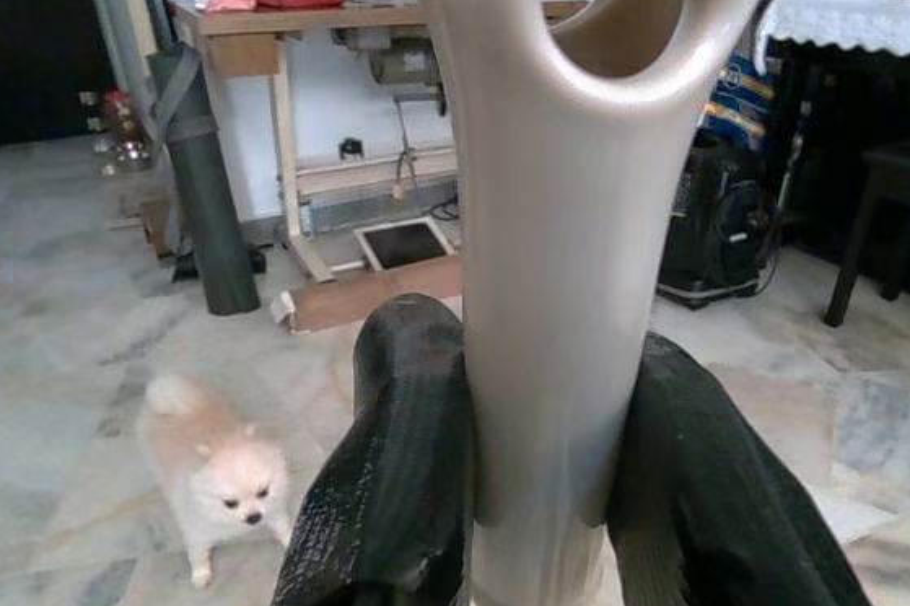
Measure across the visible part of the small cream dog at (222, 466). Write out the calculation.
Actual size ≈ 16.8 cm
Edges: (163, 488), (276, 447)
Apparent size = √((276 - 163)² + (488 - 447)²) = 120 px
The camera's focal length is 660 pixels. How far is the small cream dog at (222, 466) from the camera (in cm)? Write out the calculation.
Depth = focal length × actual size / apparent size = 660 × 16.8 / 120 = 92.4 cm
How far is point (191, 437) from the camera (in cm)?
91.3
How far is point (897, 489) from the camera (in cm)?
118.2
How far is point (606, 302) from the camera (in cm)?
6.6
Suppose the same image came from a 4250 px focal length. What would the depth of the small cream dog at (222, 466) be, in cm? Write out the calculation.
Depth = focal length × actual size / apparent size = 4250 × 16.8 / 120 = 595.0 cm
